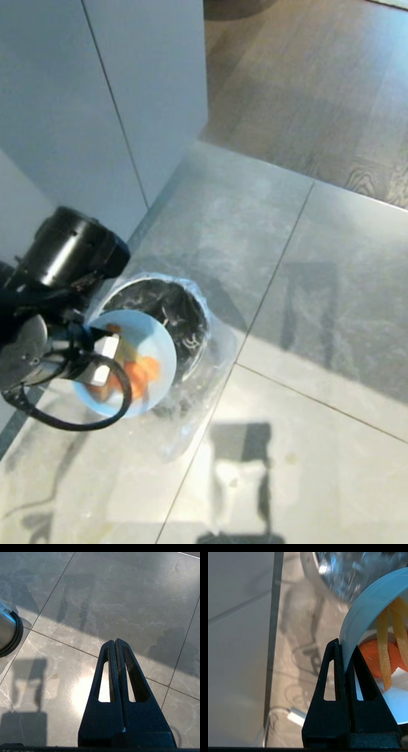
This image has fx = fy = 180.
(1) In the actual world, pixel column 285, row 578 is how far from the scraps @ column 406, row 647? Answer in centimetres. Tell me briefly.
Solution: About 51.0 centimeters, straight-line.
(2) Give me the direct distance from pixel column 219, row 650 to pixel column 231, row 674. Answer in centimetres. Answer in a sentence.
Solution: It's about 9.1 centimeters.
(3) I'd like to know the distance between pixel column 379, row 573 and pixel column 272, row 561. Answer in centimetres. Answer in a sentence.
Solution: They're about 30.9 centimeters apart.
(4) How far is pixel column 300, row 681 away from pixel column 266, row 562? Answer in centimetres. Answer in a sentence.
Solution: It comes to 48.6 centimeters.
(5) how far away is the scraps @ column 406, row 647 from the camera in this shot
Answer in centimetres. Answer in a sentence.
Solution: I'd estimate 13.1 centimeters.
